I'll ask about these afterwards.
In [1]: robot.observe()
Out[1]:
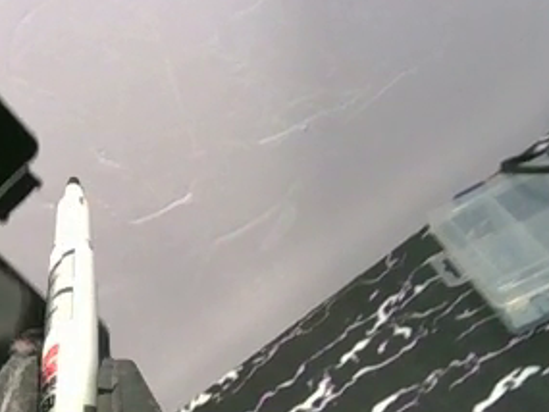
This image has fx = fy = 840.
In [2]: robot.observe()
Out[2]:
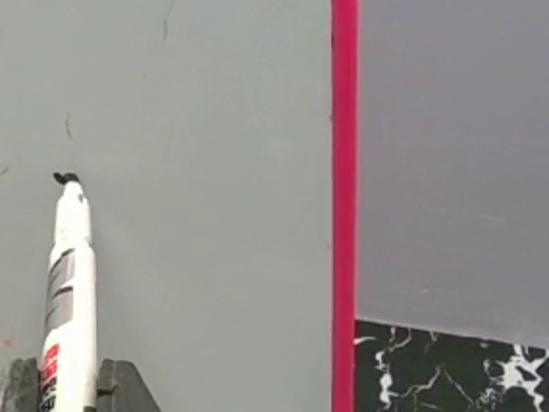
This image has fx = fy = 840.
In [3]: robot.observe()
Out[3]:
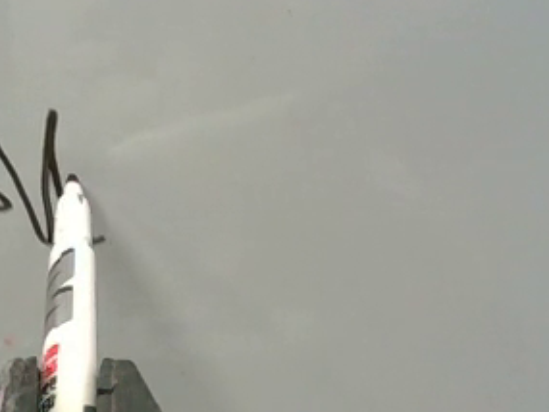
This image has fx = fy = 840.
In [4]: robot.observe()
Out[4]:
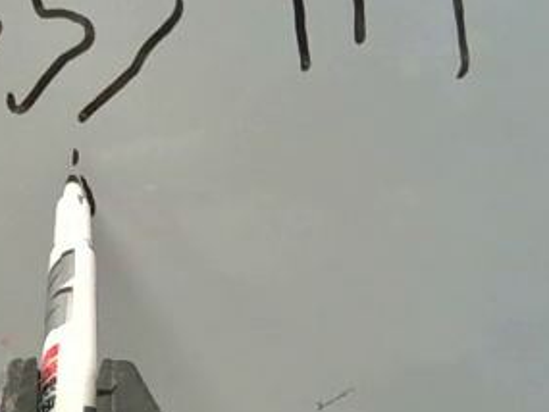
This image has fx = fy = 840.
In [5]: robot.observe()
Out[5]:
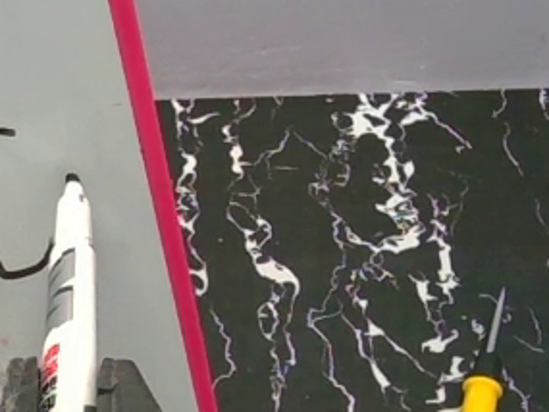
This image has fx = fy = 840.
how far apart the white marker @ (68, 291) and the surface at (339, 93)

0.506 m

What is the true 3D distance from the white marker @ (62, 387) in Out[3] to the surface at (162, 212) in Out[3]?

0.086 m

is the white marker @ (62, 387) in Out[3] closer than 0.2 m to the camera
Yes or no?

Yes

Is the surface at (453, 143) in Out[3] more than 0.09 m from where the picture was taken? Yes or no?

Yes

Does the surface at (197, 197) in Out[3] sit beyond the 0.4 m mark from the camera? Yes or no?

No

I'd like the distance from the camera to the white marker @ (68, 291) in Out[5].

0.158 m

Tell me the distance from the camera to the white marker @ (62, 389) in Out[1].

0.123 m

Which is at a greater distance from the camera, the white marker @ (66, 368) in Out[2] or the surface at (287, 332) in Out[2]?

The surface at (287, 332) in Out[2]

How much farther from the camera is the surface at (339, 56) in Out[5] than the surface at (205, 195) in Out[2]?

0.430 m

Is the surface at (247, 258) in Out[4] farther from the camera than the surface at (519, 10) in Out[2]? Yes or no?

No

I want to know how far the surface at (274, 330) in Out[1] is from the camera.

0.758 m

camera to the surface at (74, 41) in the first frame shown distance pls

0.647 m

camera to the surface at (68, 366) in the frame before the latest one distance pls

0.136 m

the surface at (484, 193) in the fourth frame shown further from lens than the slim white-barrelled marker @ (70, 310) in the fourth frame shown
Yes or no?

Yes

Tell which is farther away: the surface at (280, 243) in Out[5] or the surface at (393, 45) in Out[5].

The surface at (393, 45) in Out[5]

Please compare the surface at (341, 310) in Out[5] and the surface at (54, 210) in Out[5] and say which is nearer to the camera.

The surface at (54, 210) in Out[5]

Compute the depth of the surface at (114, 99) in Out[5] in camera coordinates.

0.195 m

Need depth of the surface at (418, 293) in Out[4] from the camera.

0.210 m

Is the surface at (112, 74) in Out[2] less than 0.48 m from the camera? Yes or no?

Yes

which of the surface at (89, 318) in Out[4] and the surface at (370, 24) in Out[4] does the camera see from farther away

The surface at (370, 24) in Out[4]

